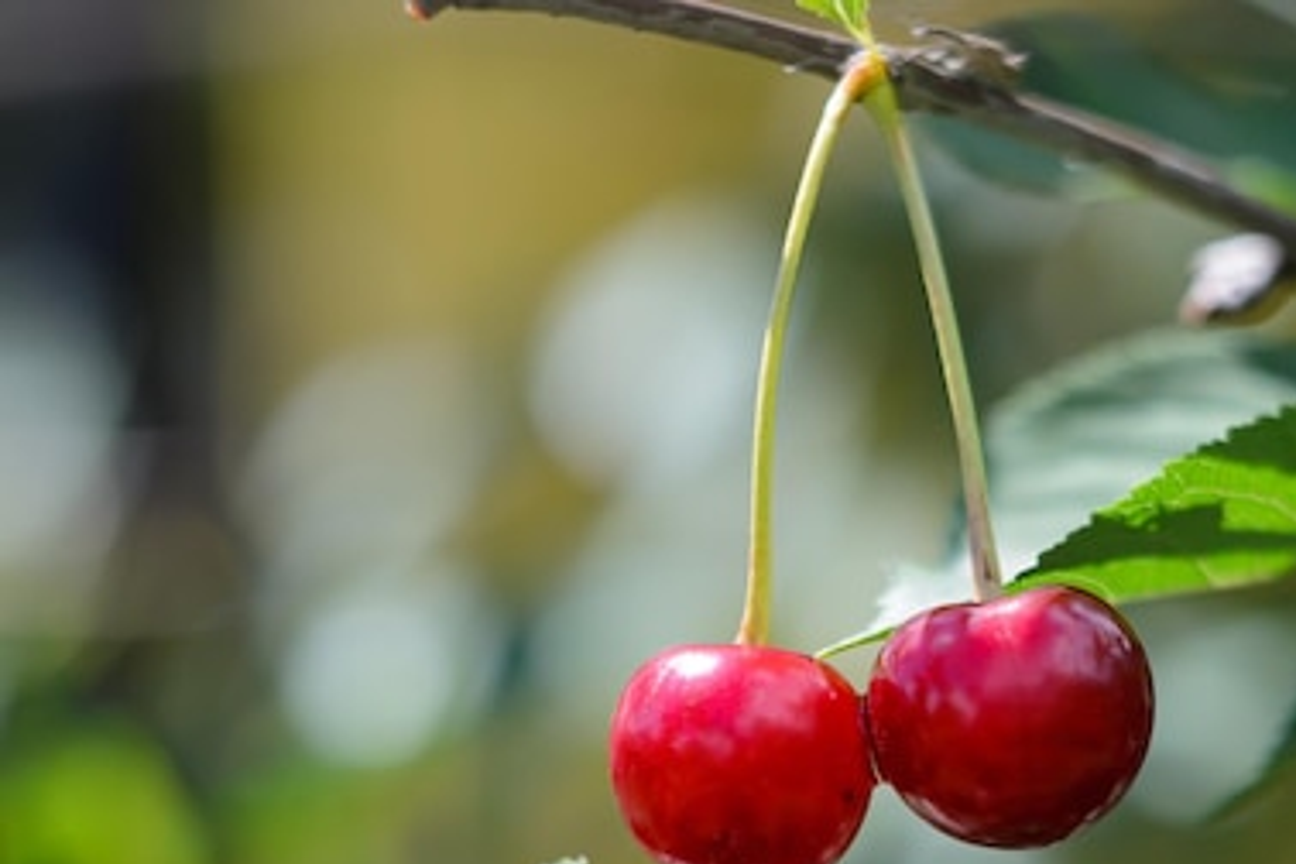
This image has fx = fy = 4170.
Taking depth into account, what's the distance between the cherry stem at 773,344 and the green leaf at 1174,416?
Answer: 5.9 cm.
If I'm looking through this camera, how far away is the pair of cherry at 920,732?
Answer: 29.0 cm.
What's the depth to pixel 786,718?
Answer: 29.5 cm.
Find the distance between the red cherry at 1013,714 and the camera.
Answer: 28.5 cm.
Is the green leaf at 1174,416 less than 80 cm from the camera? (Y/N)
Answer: Y.
